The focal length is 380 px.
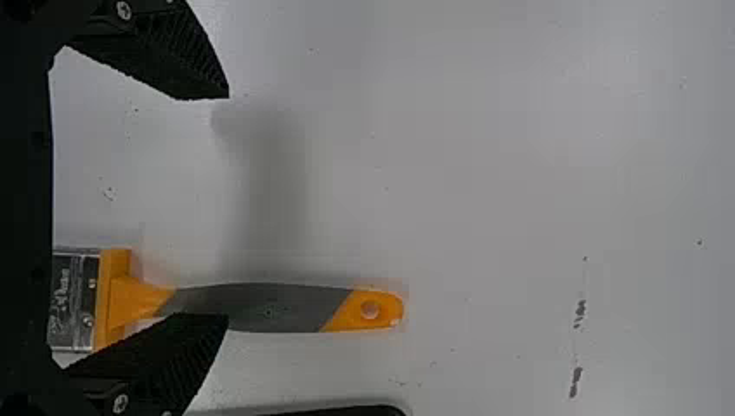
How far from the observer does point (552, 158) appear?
202 millimetres

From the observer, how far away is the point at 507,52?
0.662 feet

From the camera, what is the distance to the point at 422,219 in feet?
0.647

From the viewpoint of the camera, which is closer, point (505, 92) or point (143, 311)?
point (143, 311)

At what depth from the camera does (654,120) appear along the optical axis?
20.6 cm

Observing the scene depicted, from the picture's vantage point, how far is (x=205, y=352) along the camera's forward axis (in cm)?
18.2

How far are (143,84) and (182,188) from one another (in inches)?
2.24

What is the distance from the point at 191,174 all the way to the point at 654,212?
0.814ft

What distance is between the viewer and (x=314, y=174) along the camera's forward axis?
19.4 centimetres

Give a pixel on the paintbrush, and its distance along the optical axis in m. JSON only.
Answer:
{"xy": [252, 307], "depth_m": 0.178}

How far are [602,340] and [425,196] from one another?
0.124m

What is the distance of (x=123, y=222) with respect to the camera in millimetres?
188

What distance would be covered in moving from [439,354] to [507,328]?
39 millimetres

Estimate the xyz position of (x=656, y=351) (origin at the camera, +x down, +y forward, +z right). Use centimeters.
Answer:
(7.9, 20.3, 15.7)

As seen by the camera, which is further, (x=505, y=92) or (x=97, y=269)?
(x=505, y=92)

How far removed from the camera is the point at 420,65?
0.199 m

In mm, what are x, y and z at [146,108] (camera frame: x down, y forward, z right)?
(-50, 190, -112)

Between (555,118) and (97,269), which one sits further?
(555,118)
